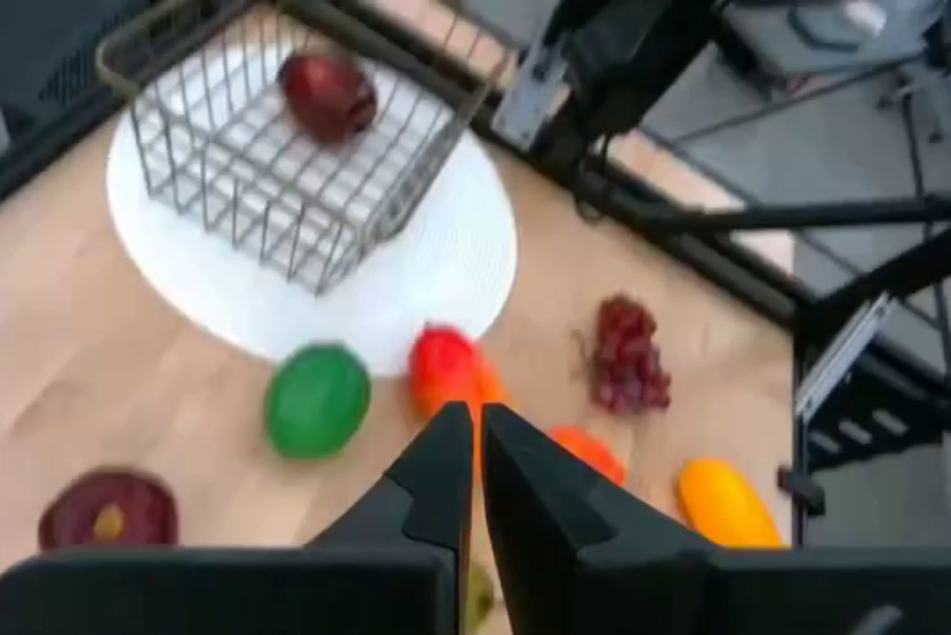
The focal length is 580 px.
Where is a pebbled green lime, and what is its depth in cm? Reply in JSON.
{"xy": [317, 396], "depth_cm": 37.3}
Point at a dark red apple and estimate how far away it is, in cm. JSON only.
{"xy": [329, 90], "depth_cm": 48.6}
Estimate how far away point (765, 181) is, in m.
2.524
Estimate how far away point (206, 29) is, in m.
0.550
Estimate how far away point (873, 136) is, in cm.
315.4
